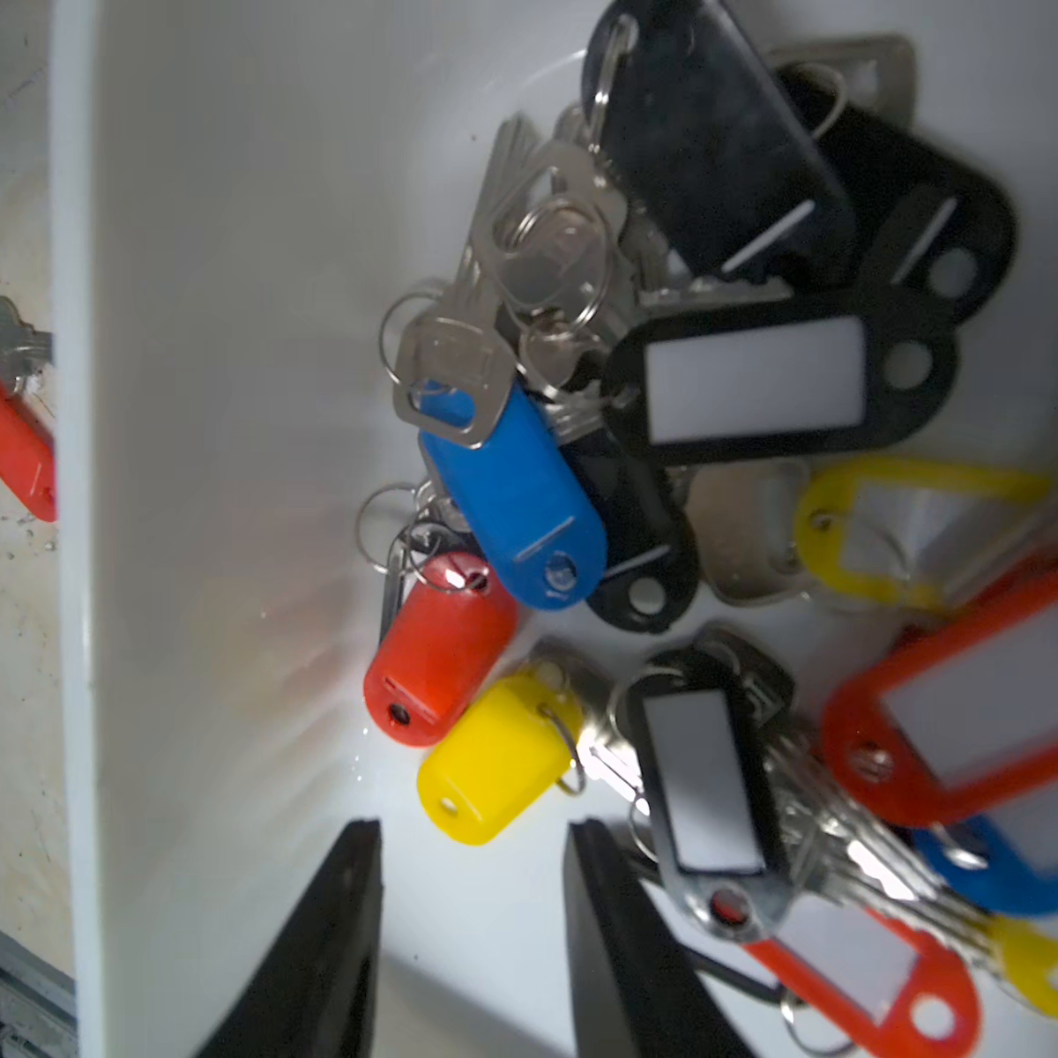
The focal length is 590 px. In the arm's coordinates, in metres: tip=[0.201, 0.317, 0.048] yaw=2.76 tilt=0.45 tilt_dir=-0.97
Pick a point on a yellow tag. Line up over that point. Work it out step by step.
Yellow tag: pixel (488, 756)
Where the gripper would land: (500, 760)
Gap right in the image ~ -0.002 m
Gap up in the image ~ 0.000 m
Image right, in the arm's axes = (cos(yaw), sin(yaw)) = (cos(2.76), sin(2.76)) = (-0.928, 0.372)
Image up, in the arm's axes = (-sin(yaw), cos(yaw)) = (-0.372, -0.928)
Move = gap right * image right + gap up * image up = -0.002 * (-0.928, 0.372) + 0.000 * (-0.372, -0.928) = (0.002, -0.001) m
Goal = tip + move = (0.201, 0.317) + (0.002, -0.001) = (0.203, 0.316) m
Distance to move = sqrt(0.002**2 + (-0.001)**2) = 0.002 m
Lined up before the move (within 0.02 m)? 0.002 < 0.02, so yes
